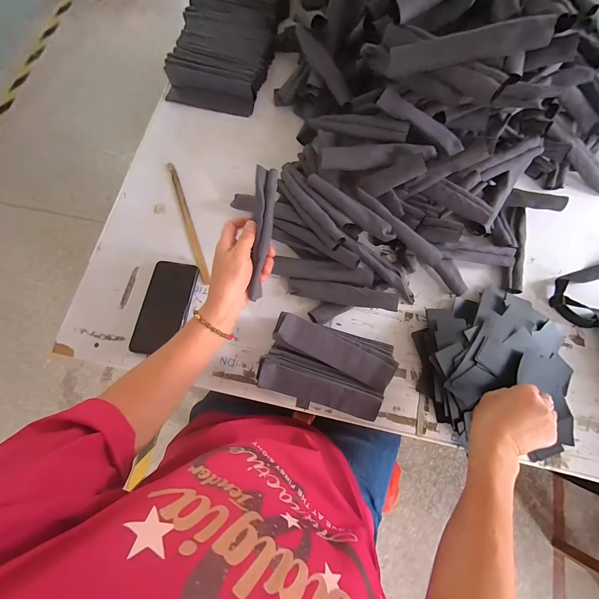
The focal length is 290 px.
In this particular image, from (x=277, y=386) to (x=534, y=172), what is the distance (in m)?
0.644

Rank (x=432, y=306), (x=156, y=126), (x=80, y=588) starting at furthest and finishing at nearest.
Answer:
(x=156, y=126) > (x=432, y=306) > (x=80, y=588)

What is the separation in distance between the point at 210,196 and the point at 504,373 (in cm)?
59.1

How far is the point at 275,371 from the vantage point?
442mm

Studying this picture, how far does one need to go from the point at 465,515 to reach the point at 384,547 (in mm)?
1025

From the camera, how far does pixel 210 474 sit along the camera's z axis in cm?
27.7

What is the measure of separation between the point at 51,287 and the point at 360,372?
1638mm

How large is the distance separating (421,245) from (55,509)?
51.8 centimetres

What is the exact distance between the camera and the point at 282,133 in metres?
0.611

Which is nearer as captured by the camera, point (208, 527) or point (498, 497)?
point (208, 527)

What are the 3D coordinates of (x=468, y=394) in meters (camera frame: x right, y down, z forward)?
(0.257, 0.145, 0.446)

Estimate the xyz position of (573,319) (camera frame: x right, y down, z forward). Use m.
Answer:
(0.460, 0.033, 0.493)

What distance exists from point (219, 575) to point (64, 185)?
1.895m

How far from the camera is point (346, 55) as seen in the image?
0.554 metres

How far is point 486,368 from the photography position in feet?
1.461

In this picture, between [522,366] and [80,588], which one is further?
[522,366]

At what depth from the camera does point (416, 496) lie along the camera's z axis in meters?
1.113

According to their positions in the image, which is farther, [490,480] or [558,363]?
[558,363]

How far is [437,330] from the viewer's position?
1.541 ft

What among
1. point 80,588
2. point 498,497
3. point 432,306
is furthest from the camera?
point 432,306

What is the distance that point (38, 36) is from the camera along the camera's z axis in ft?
5.703

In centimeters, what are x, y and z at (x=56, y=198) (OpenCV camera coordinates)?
(-123.9, -51.2, 149.4)

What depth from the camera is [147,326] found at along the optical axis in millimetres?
511
